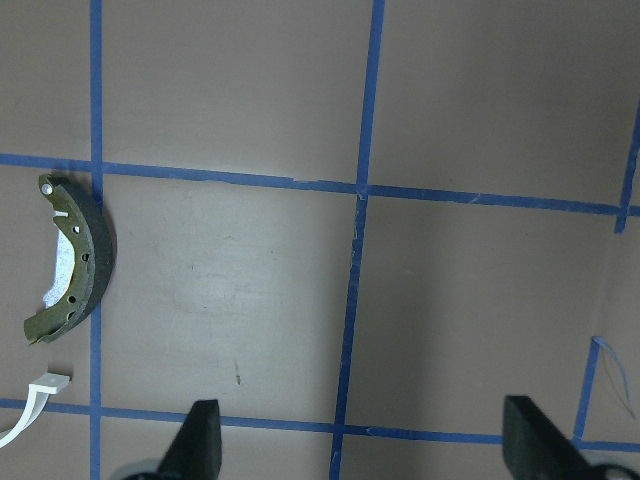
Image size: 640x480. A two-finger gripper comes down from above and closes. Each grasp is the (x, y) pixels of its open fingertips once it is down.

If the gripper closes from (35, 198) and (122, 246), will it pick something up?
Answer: Yes

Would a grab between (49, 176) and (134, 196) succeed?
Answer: No

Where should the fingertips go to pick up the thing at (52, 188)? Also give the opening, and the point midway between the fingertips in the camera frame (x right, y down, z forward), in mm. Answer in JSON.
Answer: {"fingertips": [[47, 259], [121, 273]], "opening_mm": 68, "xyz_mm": [-218, 22, 424]}

